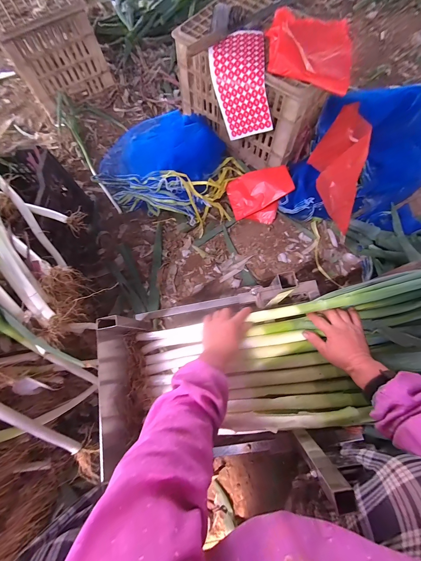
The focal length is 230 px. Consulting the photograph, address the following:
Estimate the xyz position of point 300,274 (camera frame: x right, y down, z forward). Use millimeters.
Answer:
(309, -20, 800)

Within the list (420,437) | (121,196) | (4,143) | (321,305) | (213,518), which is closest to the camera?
(420,437)

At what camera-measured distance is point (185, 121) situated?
870 mm

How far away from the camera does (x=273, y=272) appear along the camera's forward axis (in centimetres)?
79.4

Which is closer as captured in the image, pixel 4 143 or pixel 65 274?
pixel 65 274

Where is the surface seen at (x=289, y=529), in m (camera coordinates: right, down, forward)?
(0.082, 0.259, 0.243)

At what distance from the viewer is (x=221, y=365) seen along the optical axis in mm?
460

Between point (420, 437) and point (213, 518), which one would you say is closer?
point (420, 437)

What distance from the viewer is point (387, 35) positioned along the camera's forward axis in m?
1.170

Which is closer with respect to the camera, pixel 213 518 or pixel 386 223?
pixel 213 518

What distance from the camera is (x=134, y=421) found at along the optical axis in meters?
0.496

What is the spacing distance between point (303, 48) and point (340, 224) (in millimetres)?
519

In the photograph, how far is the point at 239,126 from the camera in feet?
2.527

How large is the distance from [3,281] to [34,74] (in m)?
0.876

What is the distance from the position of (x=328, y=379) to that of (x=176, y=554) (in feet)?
1.335

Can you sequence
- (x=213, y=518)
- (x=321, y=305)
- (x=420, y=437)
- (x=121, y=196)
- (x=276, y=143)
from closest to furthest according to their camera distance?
(x=420, y=437), (x=321, y=305), (x=213, y=518), (x=276, y=143), (x=121, y=196)

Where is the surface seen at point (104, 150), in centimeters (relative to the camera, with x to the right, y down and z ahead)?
(-44.2, -54.3, 97.2)

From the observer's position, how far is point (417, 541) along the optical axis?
0.796ft

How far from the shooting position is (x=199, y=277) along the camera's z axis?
0.813m

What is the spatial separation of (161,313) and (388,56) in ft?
5.488

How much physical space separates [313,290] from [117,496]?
20.29 inches

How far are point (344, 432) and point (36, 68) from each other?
4.893 feet

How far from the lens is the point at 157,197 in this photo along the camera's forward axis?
0.817 metres
